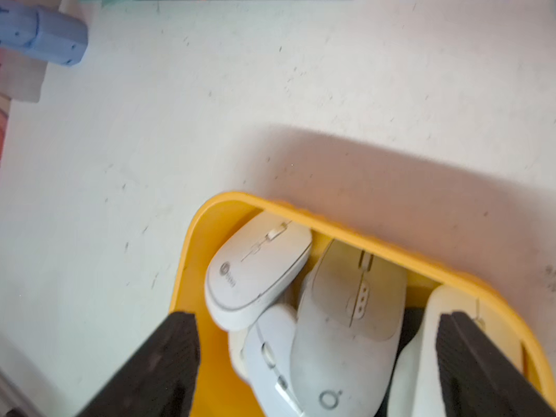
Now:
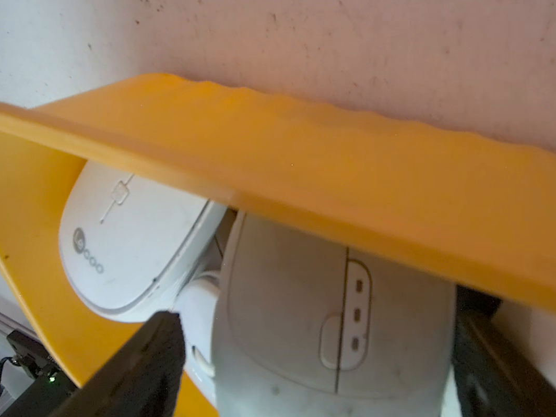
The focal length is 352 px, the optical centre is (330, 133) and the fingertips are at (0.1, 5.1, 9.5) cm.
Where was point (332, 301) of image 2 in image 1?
[354, 290]
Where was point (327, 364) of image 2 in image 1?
[348, 313]
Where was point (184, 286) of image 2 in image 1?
[267, 308]
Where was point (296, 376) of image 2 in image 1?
[335, 315]
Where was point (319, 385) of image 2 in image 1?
[343, 321]
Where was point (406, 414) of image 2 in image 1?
[376, 350]
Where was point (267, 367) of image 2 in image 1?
[324, 310]
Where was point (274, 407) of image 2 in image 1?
[324, 329]
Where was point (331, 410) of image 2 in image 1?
[346, 334]
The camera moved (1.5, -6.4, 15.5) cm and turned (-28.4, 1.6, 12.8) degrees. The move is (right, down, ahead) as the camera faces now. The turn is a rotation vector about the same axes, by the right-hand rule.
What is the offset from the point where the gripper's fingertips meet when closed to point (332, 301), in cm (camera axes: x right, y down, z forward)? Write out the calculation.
In image 1: (354, 290)
Lens distortion: small
With the camera's turn undone = (354, 290) rotated by (28.4, -1.6, -12.8) degrees = (355, 100)
Parallax in y = 100 − 301 = -201 px
Pixels from centre = 100 − 133 = -33 px
Depth = (focal length × move down − pixels from centre × move ahead) ÷ parallax = (352 × (-6.4) − (-33) × 15.5) ÷ (-201) = (-2252.8 − (-511.5)) ÷ (-201) = -1741.3 ÷ (-201) = 8.7 cm
Right of the camera ≈ 0.0 cm
Down from the camera ≈ 3.9 cm
Offset = (right, down, depth) − fingertips = (0.0, 3.9, 8.7) − (0.1, 5.1, 9.5) = (-0.1, -1.2, -0.8) cm
Would the fingertips close on that exact spot? maybe
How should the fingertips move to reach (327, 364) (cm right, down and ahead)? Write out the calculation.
In image 1: (348, 313)
Lens distortion: small
With the camera's turn undone = (348, 313) rotated by (28.4, -1.6, -12.8) degrees = (353, 120)
Parallax in y = 120 − 364 = -244 px
Pixels from centre = 120 − 133 = -13 px
Depth = (focal length × move down − pixels from centre × move ahead) ÷ parallax = (352 × (-6.4) − (-13) × 15.5) ÷ (-244) = (-2252.8 − (-201.5)) ÷ (-244) = -2051.3 ÷ (-244) = 8.4 cm
Right of the camera ≈ -0.1 cm
Down from the camera ≈ 5.2 cm
Offset = (right, down, depth) − fingertips = (-0.1, 5.2, 8.4) − (0.1, 5.1, 9.5) = (-0.2, 0.1, -1.1) cm
Would the fingertips close on that exact spot? yes
